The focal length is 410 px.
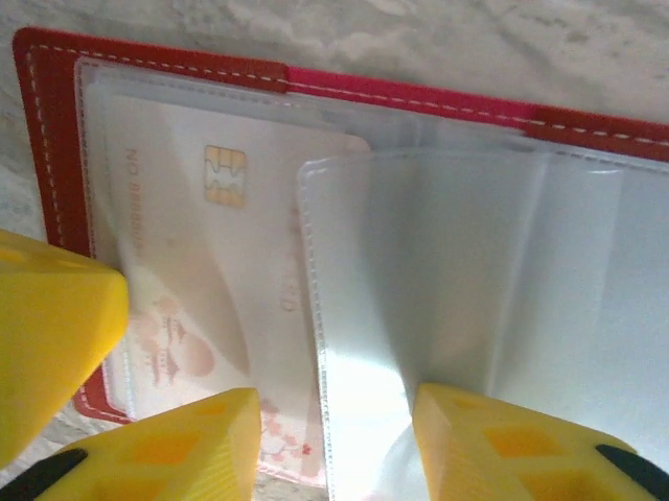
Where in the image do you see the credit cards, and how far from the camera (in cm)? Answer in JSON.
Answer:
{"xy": [209, 251], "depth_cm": 9.0}

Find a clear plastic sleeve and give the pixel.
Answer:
(460, 292)

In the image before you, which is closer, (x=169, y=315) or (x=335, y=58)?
(x=335, y=58)

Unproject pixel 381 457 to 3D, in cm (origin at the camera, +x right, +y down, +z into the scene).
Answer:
(1.1, 5.0, 9.9)

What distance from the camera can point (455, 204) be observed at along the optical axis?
74 mm

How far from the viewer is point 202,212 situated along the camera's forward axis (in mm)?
87

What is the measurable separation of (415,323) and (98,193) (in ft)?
0.254

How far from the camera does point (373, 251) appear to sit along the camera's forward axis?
0.262 feet

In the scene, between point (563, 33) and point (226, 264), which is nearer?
point (563, 33)

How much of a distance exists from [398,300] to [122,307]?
63 millimetres

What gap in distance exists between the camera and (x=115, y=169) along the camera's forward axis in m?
0.090

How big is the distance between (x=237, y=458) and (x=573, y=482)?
56mm

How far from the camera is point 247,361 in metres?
0.098

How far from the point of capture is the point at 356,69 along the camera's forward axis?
74 mm

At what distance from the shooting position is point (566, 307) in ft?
0.248

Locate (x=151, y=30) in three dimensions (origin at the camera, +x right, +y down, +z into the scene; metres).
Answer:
(-0.037, -0.044, 0.081)

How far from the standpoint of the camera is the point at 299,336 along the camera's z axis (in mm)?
91

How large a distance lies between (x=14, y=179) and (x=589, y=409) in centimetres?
14.7
